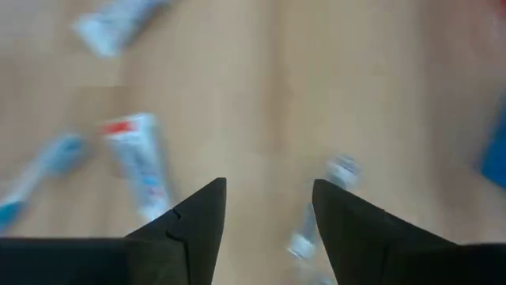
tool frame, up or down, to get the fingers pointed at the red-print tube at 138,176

down

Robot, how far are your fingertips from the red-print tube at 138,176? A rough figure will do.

4 inches

